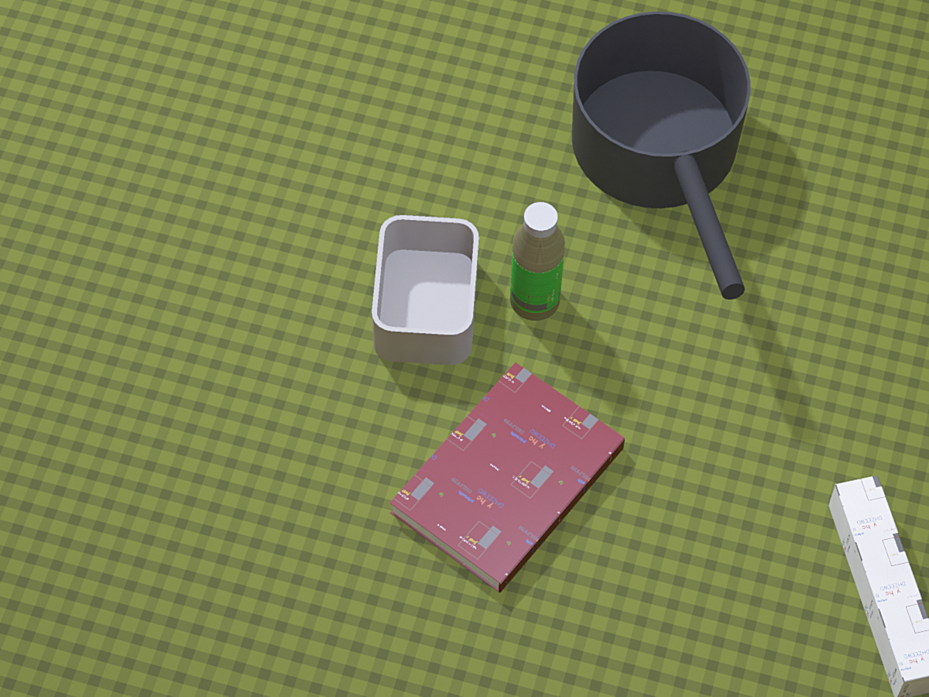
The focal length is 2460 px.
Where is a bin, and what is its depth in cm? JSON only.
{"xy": [425, 290], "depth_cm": 234.9}
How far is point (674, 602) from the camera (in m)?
2.196
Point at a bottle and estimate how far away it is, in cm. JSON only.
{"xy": [537, 264], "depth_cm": 224.7}
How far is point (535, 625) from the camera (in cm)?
218.4
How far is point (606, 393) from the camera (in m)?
2.300
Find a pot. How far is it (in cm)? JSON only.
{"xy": [663, 120], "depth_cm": 244.6}
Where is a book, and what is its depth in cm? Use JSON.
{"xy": [507, 476], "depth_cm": 223.2}
